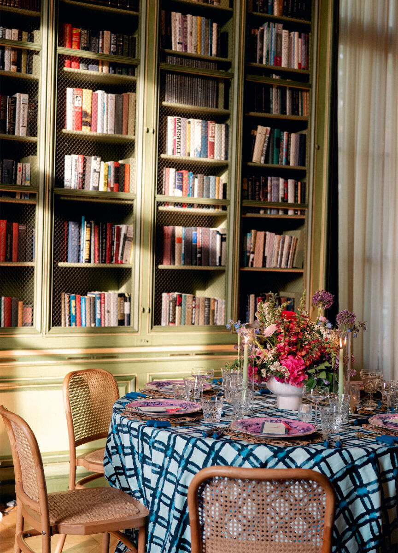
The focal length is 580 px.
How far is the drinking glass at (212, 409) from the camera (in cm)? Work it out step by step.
Endpoints: (212, 396), (212, 422)
True size ~ 9.4 cm
Size in pixels = 422 - 396 = 26 px
Depth = focal length * true size / size in pixels = 580 * 9.4 / 26 = 209.7 cm
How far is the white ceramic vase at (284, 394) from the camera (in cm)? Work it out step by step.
Endpoints: (267, 387), (303, 387)
True size ~ 14.0 cm
Size in pixels = 303 - 267 = 36 px
Depth = focal length * true size / size in pixels = 580 * 14.0 / 36 = 225.6 cm
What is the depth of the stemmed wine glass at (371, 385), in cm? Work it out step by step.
Endpoints: (371, 369), (371, 406)
True size ~ 15.5 cm
Size in pixels = 406 - 369 = 37 px
Depth = focal length * true size / size in pixels = 580 * 15.5 / 37 = 243.0 cm
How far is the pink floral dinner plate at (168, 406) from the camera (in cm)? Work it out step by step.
Endpoints: (126, 408), (201, 406)
True size ~ 28.8 cm
Size in pixels = sqrt((201 - 126)**2 + (408 - 406)**2) = 75 px
Depth = focal length * true size / size in pixels = 580 * 28.8 / 75 = 222.7 cm
